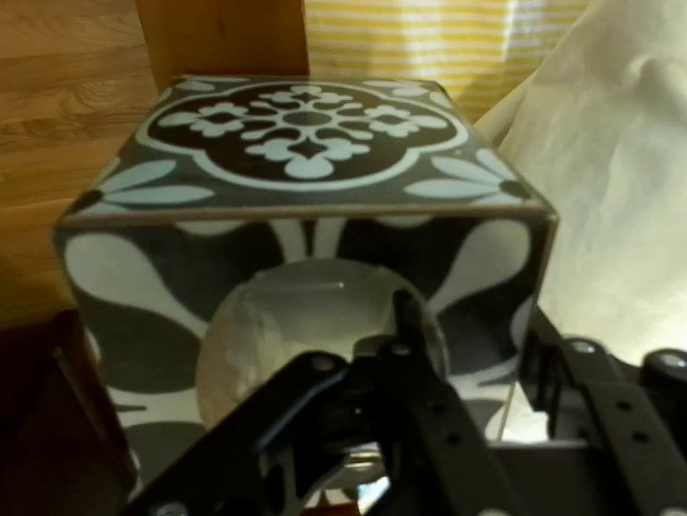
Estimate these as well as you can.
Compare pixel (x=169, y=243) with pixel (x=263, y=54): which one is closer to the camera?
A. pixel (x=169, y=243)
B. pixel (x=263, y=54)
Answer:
A.
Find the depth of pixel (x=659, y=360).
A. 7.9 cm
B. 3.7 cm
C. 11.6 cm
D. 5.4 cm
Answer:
C.
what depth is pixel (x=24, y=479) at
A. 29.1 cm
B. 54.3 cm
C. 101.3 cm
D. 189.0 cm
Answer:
C.
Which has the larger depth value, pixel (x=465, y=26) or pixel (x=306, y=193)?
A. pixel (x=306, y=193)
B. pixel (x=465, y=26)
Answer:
B.
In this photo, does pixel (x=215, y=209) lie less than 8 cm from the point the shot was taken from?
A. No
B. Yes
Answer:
A.
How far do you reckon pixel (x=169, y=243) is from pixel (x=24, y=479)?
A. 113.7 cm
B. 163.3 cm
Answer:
A.
